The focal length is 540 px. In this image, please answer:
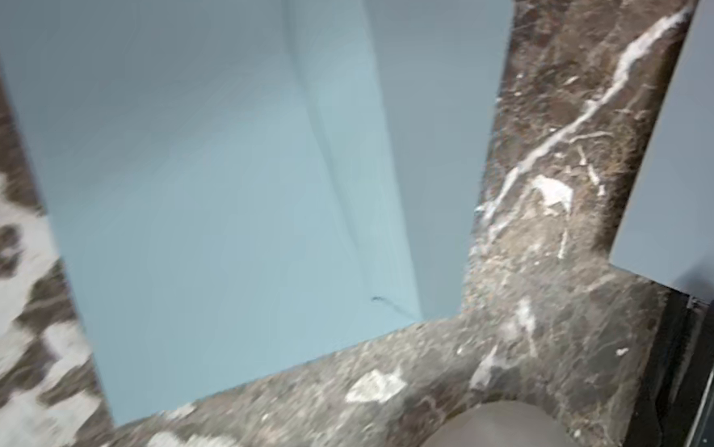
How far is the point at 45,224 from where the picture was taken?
205mm

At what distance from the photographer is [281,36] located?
200 millimetres

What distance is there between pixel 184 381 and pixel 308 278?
0.05 meters

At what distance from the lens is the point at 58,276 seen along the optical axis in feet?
0.68

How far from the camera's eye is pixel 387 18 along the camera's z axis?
0.665 feet

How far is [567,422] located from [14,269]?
0.743 ft

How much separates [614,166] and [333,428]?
16.1 centimetres

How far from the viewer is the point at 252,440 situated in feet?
0.76

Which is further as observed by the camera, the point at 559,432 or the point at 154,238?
the point at 559,432

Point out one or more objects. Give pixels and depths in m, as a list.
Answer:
- light-blue envelope (175,27): 0.195 m

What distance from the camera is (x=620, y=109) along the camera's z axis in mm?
226

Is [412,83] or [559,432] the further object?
[559,432]

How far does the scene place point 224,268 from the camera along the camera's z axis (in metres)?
0.21

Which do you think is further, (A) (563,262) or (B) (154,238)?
(A) (563,262)

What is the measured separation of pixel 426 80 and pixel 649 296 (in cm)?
15.3

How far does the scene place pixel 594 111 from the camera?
22.5cm

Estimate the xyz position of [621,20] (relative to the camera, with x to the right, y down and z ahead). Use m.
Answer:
(0.117, -0.085, 0.217)

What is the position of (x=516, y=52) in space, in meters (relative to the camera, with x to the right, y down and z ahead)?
(0.066, -0.067, 0.213)
